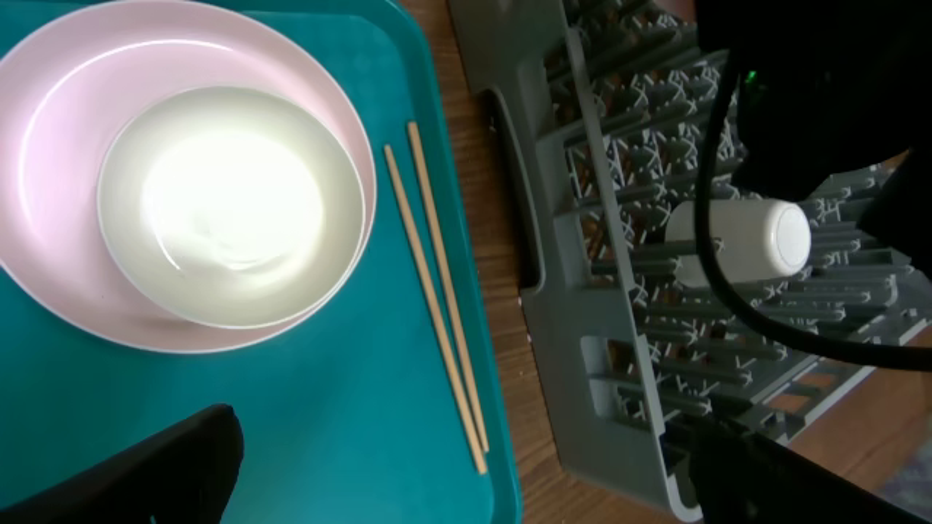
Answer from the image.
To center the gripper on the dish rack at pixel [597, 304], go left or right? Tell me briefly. The dish rack at pixel [597, 304] is positioned to the gripper's right.
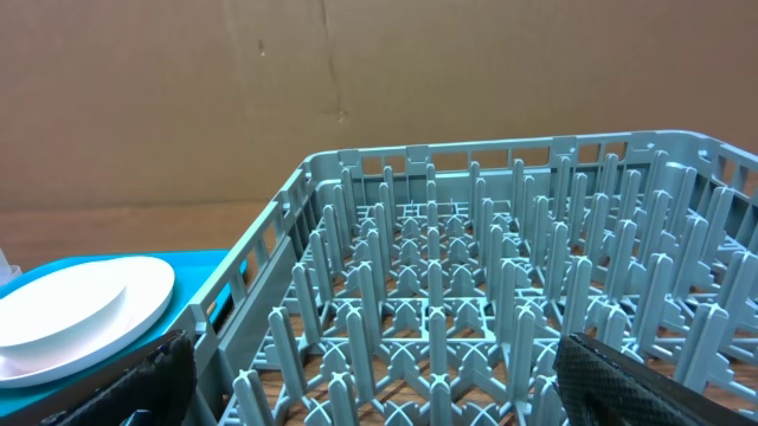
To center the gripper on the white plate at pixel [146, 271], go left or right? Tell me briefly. The white plate at pixel [146, 271] is positioned to the gripper's left.
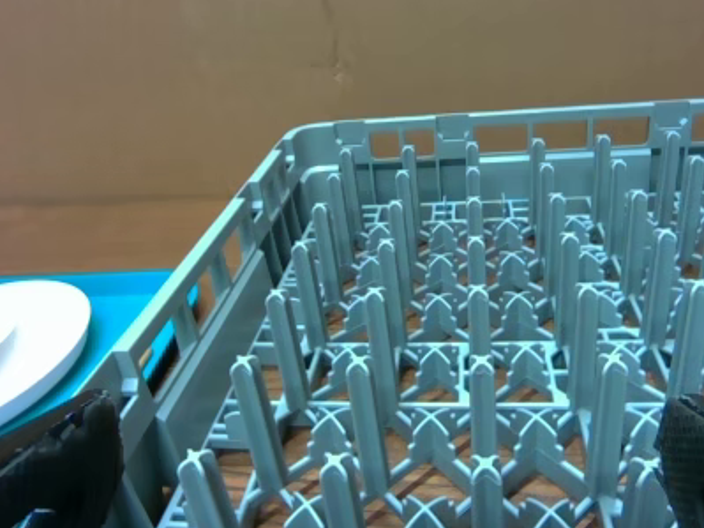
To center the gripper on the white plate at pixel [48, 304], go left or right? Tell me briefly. The white plate at pixel [48, 304] is positioned to the gripper's left.
